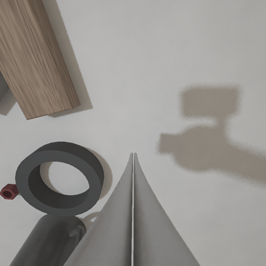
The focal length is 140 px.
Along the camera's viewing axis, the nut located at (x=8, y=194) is 7.8 inches out.
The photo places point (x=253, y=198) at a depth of 8.8 inches.
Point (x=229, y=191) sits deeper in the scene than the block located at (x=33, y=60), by 3.9 inches.
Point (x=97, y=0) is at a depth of 5.0 inches.
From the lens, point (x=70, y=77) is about 5.8 inches away.
